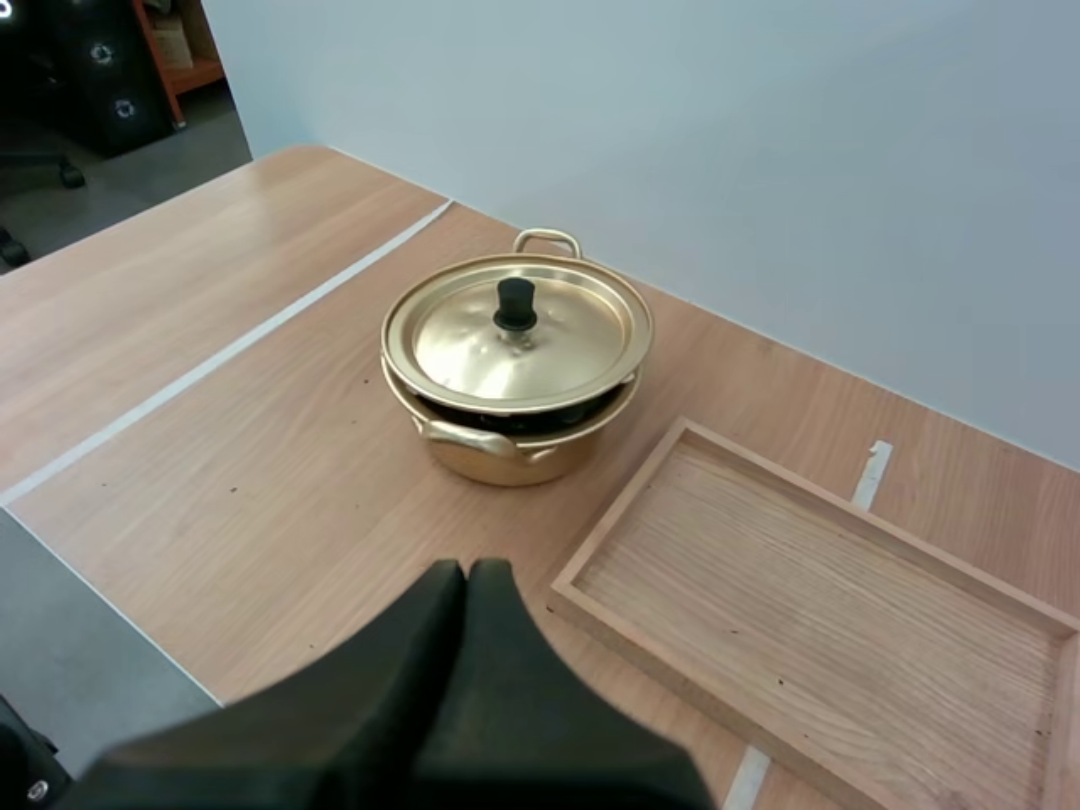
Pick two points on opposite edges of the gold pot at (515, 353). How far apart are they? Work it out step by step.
True size: about 16.5 cm
Edge pixels: (465, 262), (588, 456)
Apparent size = sqrt((588 - 465)^2 + (456 - 262)^2) = 230 px
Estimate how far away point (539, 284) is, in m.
0.463
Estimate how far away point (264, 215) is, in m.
0.632
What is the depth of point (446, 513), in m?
0.414
